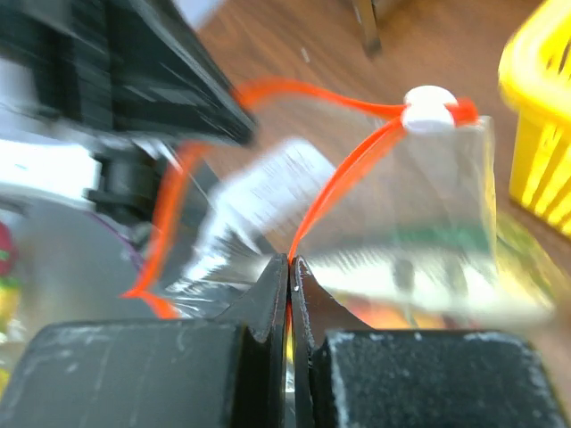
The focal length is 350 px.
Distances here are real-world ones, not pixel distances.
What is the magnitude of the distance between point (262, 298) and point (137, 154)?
0.381 meters

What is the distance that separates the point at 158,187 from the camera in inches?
17.38

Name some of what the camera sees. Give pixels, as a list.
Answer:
- white slider (430,109)

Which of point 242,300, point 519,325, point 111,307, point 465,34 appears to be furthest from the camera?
point 111,307

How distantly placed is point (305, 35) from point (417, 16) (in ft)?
0.513

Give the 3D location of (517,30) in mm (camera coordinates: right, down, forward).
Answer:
(261, -220, 404)

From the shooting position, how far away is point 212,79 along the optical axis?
0.172 m

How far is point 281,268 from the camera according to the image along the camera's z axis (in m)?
0.123

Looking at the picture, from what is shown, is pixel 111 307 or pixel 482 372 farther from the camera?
pixel 111 307

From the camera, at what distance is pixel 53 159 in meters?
0.372

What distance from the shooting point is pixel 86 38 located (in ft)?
0.461

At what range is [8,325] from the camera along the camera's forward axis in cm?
57.3

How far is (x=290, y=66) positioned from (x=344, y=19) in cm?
10.0

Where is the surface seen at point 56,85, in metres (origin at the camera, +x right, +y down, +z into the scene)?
(-0.098, -0.056, 0.144)

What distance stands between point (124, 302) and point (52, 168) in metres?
0.240

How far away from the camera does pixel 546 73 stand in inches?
6.30

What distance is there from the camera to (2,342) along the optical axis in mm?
566

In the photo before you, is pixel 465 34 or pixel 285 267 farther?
pixel 465 34
